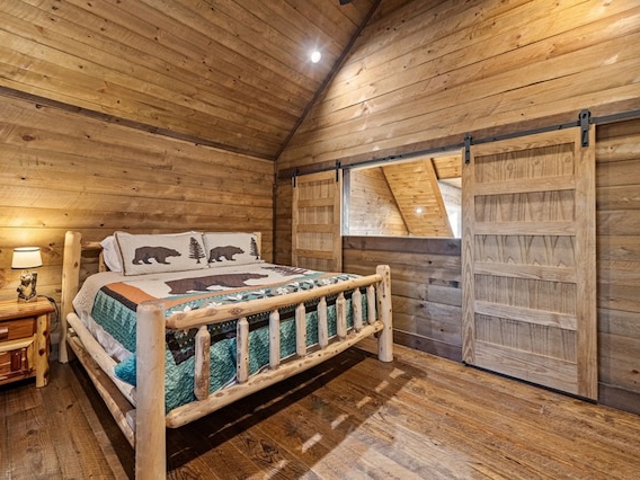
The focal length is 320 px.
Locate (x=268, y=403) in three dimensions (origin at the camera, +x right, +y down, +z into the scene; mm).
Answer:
(-318, 1018, 1965)

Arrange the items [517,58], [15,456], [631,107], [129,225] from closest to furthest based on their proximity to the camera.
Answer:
[15,456] < [631,107] < [517,58] < [129,225]

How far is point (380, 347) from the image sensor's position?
2.59 metres

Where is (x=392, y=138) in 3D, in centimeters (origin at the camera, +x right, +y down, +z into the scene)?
(69, -97, 301)

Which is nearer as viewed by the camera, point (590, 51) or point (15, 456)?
point (15, 456)

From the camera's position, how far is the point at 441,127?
2690 mm

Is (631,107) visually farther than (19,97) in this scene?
No

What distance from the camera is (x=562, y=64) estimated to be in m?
2.13

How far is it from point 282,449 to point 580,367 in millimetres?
1924

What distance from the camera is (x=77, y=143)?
2678 millimetres

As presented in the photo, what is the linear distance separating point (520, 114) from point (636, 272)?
1.25 metres

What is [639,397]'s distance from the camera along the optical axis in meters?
1.87

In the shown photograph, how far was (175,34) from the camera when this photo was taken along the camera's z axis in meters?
2.55

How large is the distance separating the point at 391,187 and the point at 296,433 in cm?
465

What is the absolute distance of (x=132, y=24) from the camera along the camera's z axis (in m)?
2.37

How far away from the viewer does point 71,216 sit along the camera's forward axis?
106 inches

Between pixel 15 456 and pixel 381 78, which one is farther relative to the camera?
pixel 381 78

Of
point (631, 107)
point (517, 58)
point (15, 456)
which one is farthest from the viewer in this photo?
point (517, 58)

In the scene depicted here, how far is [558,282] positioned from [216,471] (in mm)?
2297

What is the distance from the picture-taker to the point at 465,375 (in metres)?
2.35

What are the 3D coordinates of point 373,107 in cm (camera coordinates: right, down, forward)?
(54, -133, 317)

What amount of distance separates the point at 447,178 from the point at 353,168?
235 centimetres

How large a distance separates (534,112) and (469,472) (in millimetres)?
2265
